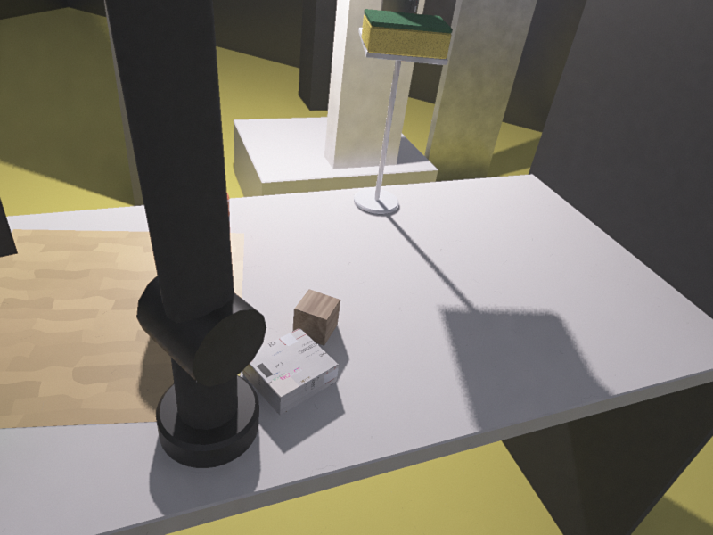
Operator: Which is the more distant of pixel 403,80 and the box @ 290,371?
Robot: pixel 403,80
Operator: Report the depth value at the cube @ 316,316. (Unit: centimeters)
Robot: 63.8cm
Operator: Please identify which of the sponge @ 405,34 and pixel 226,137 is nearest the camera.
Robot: the sponge @ 405,34
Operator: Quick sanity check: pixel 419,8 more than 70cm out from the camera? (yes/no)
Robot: yes
